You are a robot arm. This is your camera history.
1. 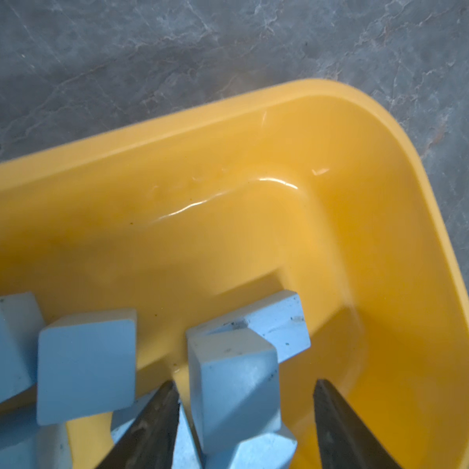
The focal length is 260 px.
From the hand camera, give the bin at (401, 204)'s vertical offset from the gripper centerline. 1.8 inches up
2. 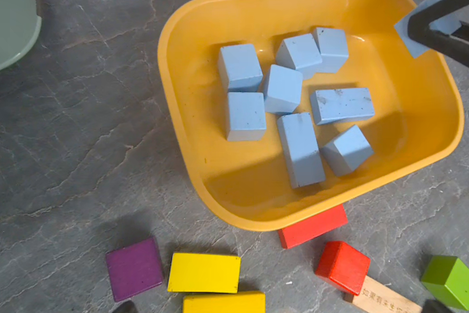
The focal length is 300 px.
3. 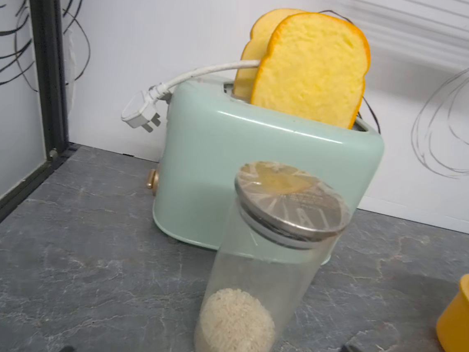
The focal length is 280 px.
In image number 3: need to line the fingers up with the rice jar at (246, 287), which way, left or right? Right
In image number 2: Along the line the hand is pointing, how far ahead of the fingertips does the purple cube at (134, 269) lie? About 2.9 inches
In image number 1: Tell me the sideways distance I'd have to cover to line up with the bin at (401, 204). 2.8 inches to the right
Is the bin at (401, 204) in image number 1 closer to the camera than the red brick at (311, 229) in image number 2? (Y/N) Y
